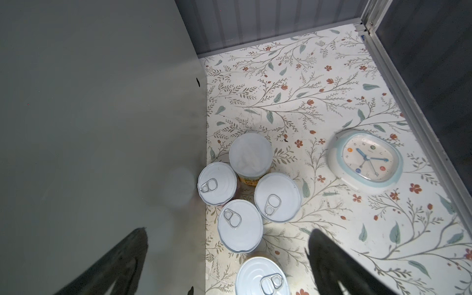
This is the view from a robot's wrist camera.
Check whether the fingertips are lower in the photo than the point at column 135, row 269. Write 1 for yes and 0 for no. 0
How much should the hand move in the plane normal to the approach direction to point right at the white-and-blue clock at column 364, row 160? right 0.247 m / down 0.069 m
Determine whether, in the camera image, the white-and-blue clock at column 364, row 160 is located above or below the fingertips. above
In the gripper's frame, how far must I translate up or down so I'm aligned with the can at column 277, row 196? down 0.107 m
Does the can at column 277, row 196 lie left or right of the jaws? right
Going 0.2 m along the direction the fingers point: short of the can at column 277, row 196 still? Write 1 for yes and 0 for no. 0
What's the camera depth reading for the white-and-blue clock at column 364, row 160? 0.293 m
